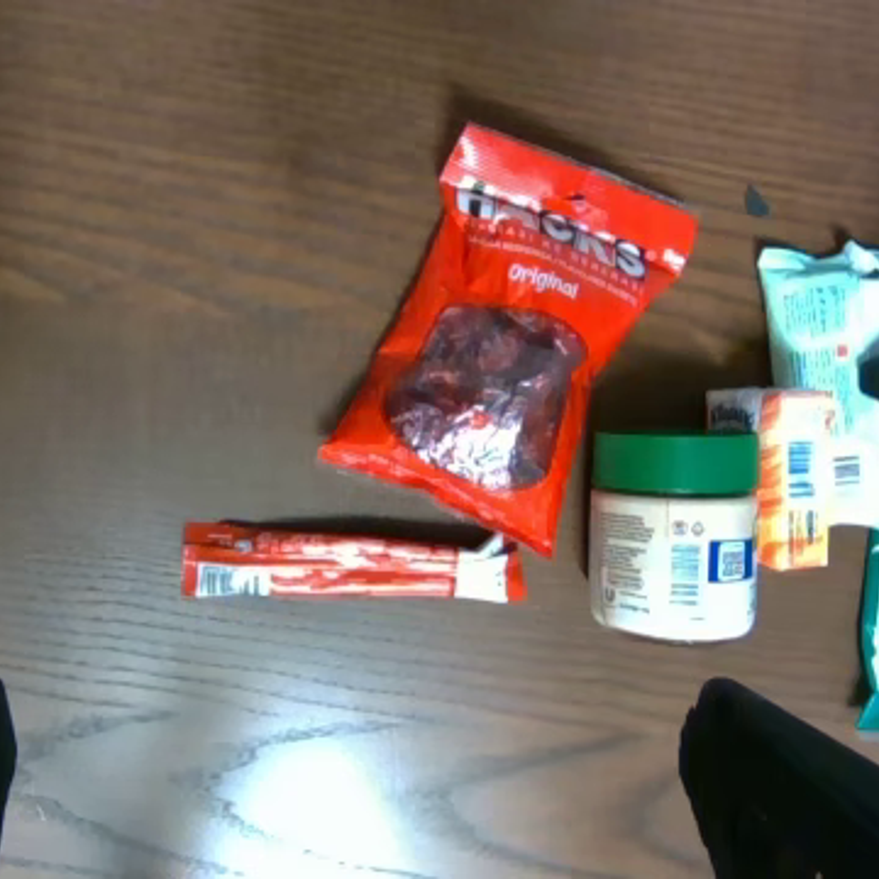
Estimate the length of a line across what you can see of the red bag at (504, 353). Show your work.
Actual size ≈ 15.4 cm
Edges: (440, 500), (586, 167)
Size in pixels = √((586 − 440)² + (500 − 167)²) = 364 px
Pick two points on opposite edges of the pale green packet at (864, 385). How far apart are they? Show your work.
Actual size ≈ 13.1 cm
Edges: (852, 242), (877, 524)
Size in pixels = √((877 − 852)² + (524 − 242)²) = 283 px
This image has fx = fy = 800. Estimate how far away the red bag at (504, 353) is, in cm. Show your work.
Depth = focal length × actual size ÷ size in pixels = 800 × 15.4 ÷ 364 = 33.8 cm
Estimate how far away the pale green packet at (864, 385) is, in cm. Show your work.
Depth = focal length × actual size ÷ size in pixels = 800 × 13.1 ÷ 283 = 37.0 cm
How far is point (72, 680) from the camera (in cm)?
35.8
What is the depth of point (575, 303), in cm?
32.7
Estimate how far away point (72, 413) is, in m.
0.349
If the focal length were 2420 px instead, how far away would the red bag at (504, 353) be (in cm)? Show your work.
Depth = focal length × actual size ÷ size in pixels = 2420 × 15.4 ÷ 364 = 102.4 cm
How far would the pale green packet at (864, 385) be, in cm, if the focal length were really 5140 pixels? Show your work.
Depth = focal length × actual size ÷ size in pixels = 5140 × 13.1 ÷ 283 = 237.9 cm
